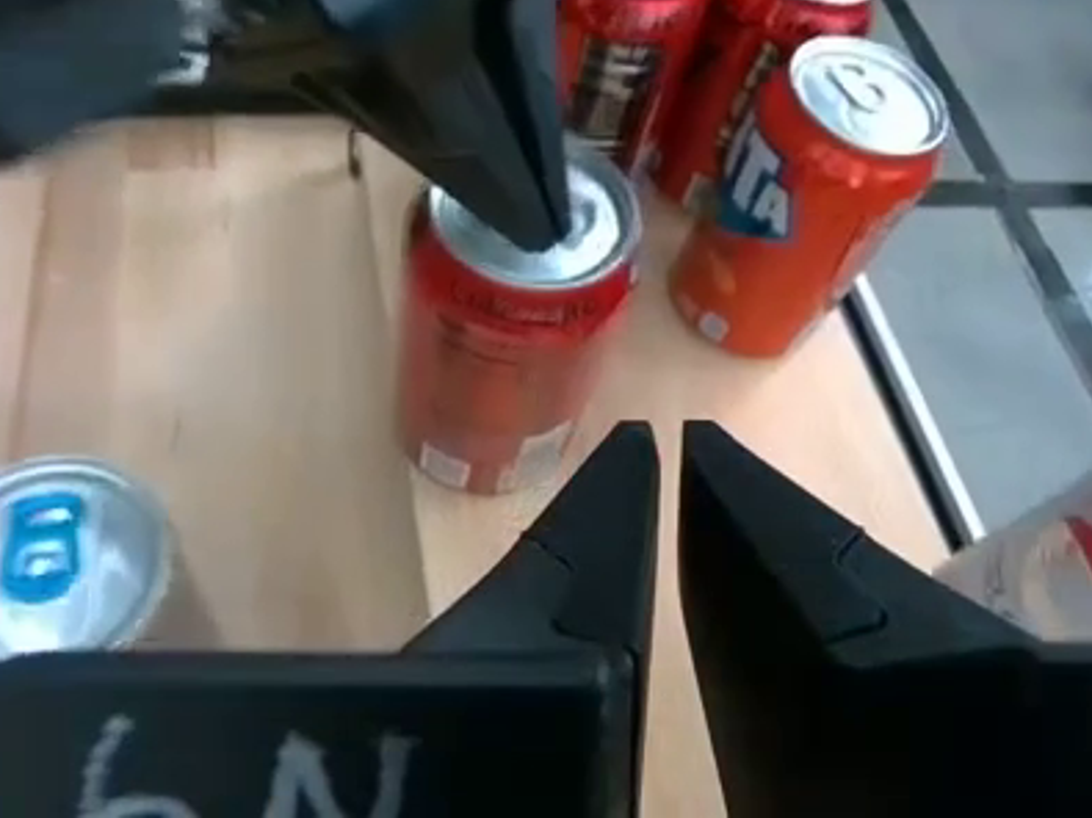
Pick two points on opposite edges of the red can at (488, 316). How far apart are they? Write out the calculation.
True size ≈ 5.5 cm
Edges: (402, 307), (611, 331)
Size in pixels = √((611 - 402)² + (331 - 307)²) = 210 px
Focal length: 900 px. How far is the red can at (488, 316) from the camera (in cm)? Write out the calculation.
Distance = focal length · true size / size in pixels = 900 · 5.5 / 210 = 23.6 cm
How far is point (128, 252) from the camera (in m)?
0.388
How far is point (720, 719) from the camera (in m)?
0.084
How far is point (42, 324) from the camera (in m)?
0.361
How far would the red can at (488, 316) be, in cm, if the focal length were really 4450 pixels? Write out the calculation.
Distance = focal length · true size / size in pixels = 4450 · 5.5 / 210 = 116.5 cm
